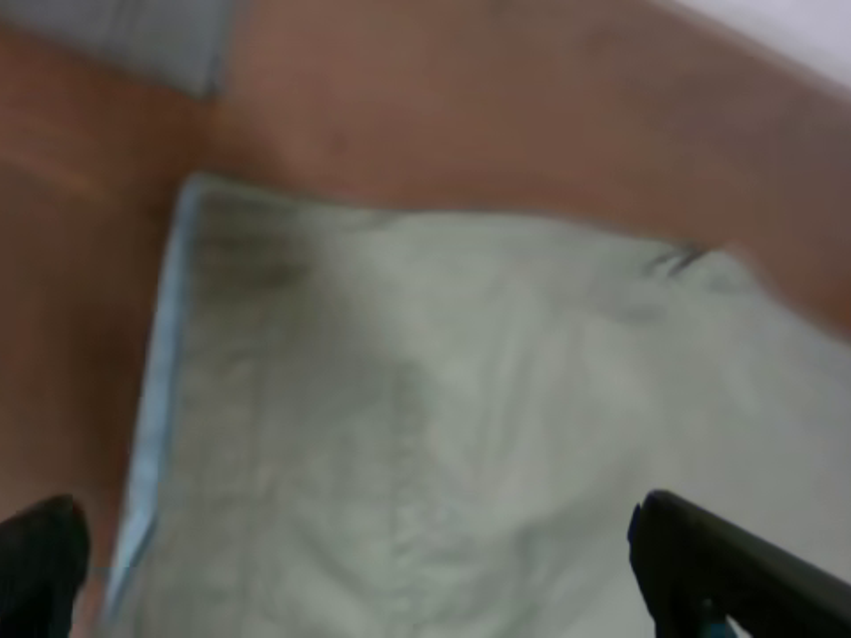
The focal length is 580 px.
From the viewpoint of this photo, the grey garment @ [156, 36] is 0.28 metres away.
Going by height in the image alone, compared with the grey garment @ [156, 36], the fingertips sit lower.
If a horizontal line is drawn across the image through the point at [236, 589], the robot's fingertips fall above it.
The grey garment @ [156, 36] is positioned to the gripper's left.
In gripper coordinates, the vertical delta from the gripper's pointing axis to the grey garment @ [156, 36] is 0.07 metres up.
